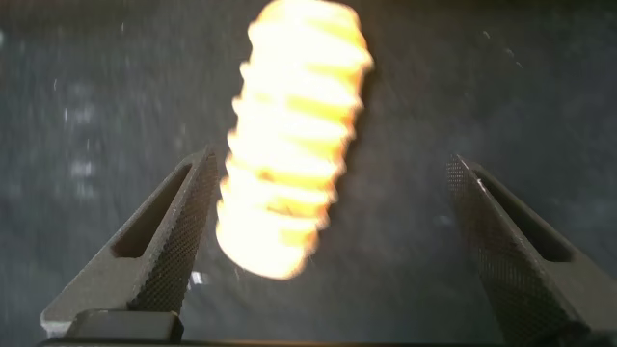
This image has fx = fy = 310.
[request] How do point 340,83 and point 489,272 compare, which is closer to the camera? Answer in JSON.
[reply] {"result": "point 489,272"}
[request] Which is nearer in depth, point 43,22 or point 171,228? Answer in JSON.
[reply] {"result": "point 171,228"}
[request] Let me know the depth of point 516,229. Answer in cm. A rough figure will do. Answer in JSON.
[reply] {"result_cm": 9}
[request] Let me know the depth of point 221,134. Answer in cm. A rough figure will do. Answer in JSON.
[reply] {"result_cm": 19}
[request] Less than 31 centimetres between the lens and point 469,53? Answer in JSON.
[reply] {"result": true}
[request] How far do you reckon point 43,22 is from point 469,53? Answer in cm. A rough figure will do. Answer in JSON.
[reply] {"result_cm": 24}
